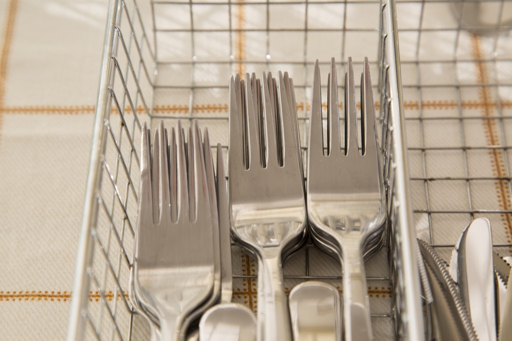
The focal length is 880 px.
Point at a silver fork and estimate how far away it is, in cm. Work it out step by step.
Position in the image: (265, 189)
Endpoints: (255, 76), (275, 340)
Apparent size = sqrt((275 - 255)^2 + (340 - 76)^2) = 265 px
Real size ≈ 8.8 cm
Distance from the camera = focal length * real size / apparent size = 880 * 8.8 / 265 = 29.2 cm
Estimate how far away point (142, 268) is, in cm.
27.4
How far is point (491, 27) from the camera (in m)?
0.371
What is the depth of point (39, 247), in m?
0.321
